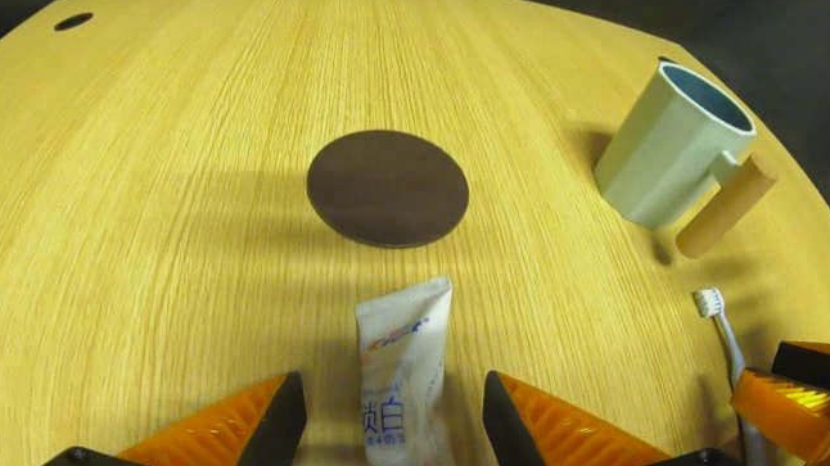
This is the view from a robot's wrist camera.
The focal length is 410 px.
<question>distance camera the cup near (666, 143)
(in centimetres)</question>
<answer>18.9 cm.</answer>
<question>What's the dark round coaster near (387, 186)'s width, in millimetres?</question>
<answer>86 mm.</answer>
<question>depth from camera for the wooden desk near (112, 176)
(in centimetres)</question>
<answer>18.9 cm.</answer>
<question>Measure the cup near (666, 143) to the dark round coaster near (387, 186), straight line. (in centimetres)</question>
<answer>15.8 cm.</answer>
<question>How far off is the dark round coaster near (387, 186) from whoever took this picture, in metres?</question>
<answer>0.214 m.</answer>
